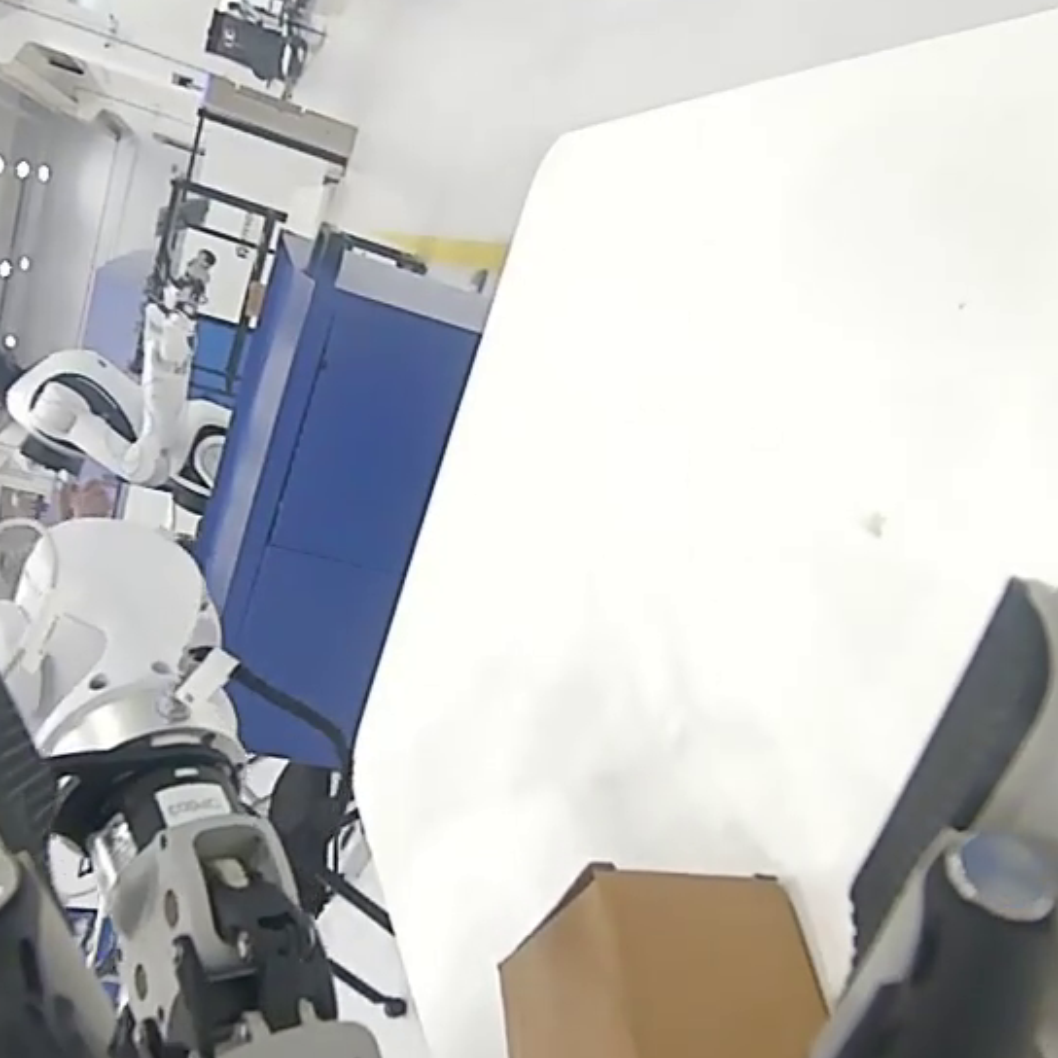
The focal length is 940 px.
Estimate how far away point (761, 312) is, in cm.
43.2
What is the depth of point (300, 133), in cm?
548.6
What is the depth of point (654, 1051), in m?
0.273
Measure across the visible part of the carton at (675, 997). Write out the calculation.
Physical span: about 11.2 cm
Opposite edges: (503, 1038), (814, 965)
Span in the image = sqrt((814 - 503)^2 + (1038 - 965)^2) = 319 px
